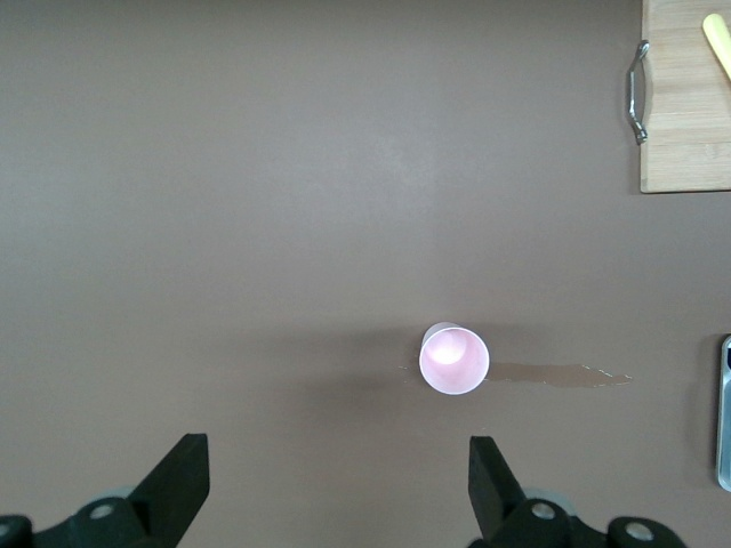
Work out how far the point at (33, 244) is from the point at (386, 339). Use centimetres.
Around 48.0 cm.

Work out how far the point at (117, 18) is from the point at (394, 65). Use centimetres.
Around 34.9 cm.

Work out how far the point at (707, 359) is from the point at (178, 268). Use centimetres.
Around 69.0 cm.

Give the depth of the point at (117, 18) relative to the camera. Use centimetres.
About 54.3 cm from the camera.

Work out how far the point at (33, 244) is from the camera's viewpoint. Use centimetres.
Depth: 57.7 cm.

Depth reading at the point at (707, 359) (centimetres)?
It's 56.1 cm away.

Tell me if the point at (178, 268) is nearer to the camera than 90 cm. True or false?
true

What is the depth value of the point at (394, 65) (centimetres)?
Around 53.8 cm.

